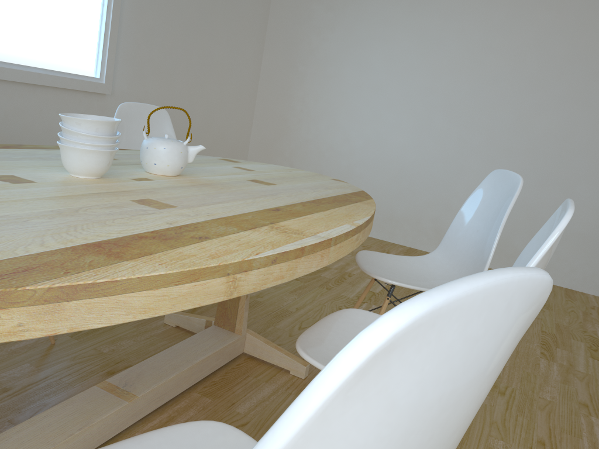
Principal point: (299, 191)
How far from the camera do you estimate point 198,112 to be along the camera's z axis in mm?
4292

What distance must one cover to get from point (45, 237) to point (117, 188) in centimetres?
48

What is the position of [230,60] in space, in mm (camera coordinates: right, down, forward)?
(-607, -1151, 4536)

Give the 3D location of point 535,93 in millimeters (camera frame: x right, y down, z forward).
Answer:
(1822, -757, 3996)

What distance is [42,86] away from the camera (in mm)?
2961

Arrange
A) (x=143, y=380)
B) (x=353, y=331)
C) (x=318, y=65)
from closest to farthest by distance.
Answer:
1. (x=353, y=331)
2. (x=143, y=380)
3. (x=318, y=65)

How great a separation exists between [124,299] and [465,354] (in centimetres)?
51

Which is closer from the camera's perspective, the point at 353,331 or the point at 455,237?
the point at 353,331

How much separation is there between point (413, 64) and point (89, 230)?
12.9 feet

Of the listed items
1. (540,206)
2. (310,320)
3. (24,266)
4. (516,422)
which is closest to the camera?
(24,266)

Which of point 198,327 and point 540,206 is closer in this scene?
point 198,327

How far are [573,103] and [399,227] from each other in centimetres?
166

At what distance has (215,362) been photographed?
1.88 metres

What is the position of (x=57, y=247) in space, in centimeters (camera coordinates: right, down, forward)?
(-36, 8, 77)

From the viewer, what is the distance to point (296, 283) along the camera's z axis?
3040 millimetres

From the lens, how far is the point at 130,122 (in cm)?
261

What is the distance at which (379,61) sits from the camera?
178 inches

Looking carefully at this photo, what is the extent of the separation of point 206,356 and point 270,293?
101cm

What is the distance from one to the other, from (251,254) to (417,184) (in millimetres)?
3701

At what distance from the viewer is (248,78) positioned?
4.86 metres

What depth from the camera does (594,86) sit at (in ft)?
12.6

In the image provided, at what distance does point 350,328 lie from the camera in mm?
1333

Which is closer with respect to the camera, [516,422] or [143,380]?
[143,380]
